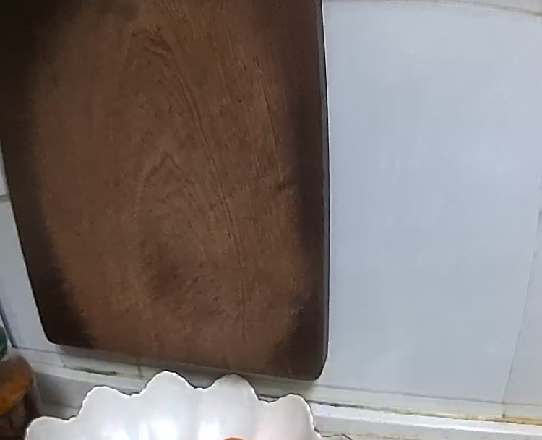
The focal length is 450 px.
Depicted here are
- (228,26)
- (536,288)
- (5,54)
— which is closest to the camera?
(228,26)

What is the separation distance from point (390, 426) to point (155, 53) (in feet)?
1.095

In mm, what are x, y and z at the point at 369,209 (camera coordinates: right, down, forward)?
(66, -9, 300)

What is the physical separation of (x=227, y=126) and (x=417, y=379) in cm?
23.8

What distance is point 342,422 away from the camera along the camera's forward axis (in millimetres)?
341

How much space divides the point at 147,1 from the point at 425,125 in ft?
0.638

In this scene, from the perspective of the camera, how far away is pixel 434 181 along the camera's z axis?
28.2 centimetres

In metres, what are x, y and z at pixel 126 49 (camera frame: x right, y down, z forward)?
(-0.093, -0.121, 0.279)

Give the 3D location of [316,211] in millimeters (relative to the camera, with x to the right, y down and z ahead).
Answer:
(28, -6, 276)

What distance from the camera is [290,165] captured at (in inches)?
10.73

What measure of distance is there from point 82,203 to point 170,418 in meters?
0.197

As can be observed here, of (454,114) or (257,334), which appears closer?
(454,114)

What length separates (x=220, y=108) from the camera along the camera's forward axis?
275mm

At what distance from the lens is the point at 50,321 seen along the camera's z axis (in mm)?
371

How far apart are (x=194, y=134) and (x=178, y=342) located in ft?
0.530

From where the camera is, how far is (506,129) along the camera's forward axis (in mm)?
258

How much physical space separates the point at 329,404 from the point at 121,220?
9.03 inches

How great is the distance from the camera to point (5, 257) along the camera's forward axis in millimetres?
406

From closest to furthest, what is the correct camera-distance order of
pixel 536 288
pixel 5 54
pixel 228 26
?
1. pixel 228 26
2. pixel 536 288
3. pixel 5 54

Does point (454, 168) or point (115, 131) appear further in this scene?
point (115, 131)

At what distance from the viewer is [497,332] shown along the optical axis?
11.69 inches

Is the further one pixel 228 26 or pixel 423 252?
pixel 423 252

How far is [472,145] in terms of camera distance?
0.268 meters
